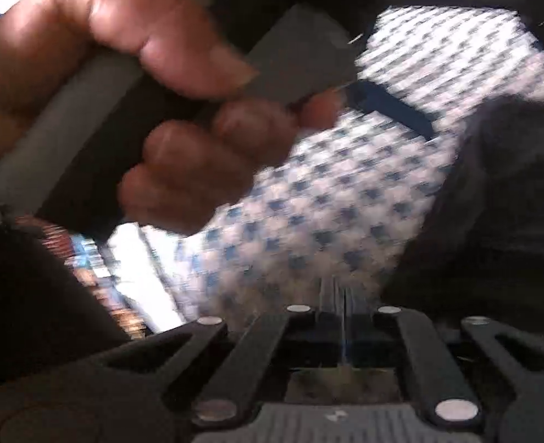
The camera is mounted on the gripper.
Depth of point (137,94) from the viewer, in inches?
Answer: Around 4 in.
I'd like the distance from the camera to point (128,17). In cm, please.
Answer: It's about 9 cm away.
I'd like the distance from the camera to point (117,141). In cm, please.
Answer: The camera is 11 cm from point (117,141).
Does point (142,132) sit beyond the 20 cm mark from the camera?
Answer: No
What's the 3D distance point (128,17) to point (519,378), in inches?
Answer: approx 5 in
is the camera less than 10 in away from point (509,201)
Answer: Yes
